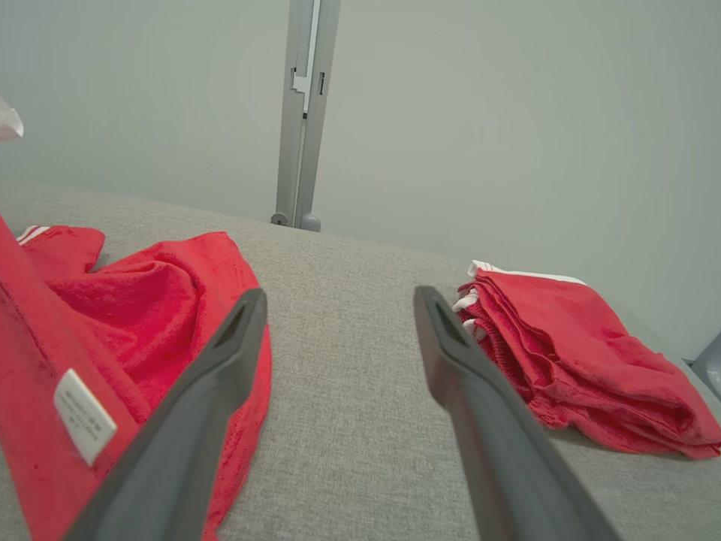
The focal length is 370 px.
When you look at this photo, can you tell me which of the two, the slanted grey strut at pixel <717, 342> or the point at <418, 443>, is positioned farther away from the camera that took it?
The slanted grey strut at pixel <717, 342>
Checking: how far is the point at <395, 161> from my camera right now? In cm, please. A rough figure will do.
Roughly 70 centimeters
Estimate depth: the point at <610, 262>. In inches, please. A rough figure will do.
Roughly 31 inches
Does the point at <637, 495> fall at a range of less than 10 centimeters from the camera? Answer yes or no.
No
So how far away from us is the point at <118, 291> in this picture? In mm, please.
Roughly 207 millimeters
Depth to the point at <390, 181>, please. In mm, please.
Roughly 715 millimeters
